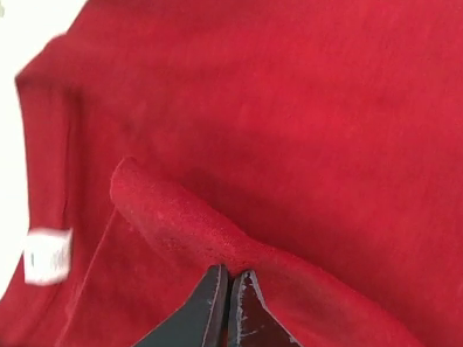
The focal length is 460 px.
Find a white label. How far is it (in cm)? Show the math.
Position in the image: (47, 251)
Edges: (46, 285), (48, 229)
Apparent size = sqrt((48 - 46)**2 + (285 - 229)**2) = 56 px
Real size ~ 2.9 cm
Distance from the camera = focal length * real size / apparent size = 460 * 2.9 / 56 = 23.8 cm
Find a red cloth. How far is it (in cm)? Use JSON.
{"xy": [364, 111], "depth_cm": 21.3}
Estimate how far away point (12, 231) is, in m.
0.238
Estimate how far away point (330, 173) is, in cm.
22.0
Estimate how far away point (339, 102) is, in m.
0.213
